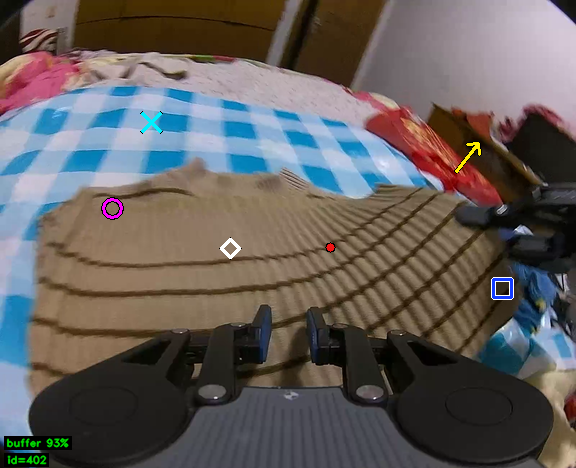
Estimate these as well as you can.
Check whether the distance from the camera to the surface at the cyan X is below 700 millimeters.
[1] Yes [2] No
1
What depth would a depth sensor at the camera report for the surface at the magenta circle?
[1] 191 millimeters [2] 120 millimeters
1
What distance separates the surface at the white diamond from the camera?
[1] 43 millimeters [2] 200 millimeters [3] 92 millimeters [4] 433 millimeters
2
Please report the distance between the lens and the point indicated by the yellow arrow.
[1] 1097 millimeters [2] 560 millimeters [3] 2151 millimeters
1
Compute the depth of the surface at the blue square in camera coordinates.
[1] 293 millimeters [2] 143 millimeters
2
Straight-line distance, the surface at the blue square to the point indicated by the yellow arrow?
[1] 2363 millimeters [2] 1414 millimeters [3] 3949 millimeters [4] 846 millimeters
2
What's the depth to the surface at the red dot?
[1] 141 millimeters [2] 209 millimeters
2
